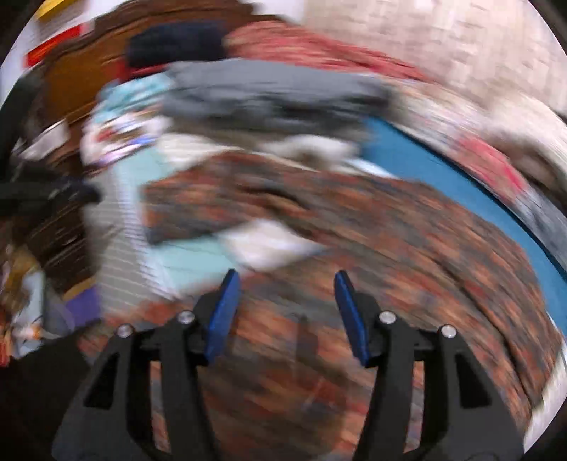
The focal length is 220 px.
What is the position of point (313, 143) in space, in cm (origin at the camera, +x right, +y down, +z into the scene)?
(4.6, -13.3, 32.4)

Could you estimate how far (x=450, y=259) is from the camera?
0.208 metres

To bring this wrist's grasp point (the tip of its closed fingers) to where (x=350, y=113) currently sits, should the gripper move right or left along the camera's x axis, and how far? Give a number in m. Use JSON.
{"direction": "right", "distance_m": 0.105}

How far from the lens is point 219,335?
7.9cm

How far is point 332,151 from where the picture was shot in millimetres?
308

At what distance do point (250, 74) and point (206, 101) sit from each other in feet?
0.311

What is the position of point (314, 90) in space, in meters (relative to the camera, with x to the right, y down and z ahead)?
(0.047, -0.213, 0.288)

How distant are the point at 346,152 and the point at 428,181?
223 mm

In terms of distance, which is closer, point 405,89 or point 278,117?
point 278,117

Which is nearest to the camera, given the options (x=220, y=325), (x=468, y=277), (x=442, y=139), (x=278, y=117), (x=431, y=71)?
(x=220, y=325)

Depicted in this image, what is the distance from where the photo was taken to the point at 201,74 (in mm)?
338

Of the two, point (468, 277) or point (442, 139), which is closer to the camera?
point (468, 277)

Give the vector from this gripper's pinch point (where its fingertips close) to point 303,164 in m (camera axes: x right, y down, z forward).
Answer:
(0.030, -0.138, 0.208)

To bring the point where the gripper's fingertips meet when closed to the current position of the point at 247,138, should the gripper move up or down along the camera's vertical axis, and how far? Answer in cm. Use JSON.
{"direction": "up", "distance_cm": 19.8}

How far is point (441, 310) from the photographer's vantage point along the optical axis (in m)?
0.168

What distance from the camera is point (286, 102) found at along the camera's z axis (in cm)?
29.8

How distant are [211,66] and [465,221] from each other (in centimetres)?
56.6

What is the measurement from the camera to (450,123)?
439mm

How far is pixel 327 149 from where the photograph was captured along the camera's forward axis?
0.311 meters

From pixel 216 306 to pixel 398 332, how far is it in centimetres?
7.5

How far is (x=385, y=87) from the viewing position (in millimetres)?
280

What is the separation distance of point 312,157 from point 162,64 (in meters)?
0.838

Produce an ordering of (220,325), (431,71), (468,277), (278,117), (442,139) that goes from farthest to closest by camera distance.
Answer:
(431,71) → (442,139) → (278,117) → (468,277) → (220,325)

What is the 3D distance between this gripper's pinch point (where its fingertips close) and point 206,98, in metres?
0.373

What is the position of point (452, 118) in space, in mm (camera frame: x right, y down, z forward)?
(500, -327, 440)

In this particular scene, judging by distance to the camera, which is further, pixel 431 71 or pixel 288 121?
pixel 431 71

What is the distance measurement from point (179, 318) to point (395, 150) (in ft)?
1.768
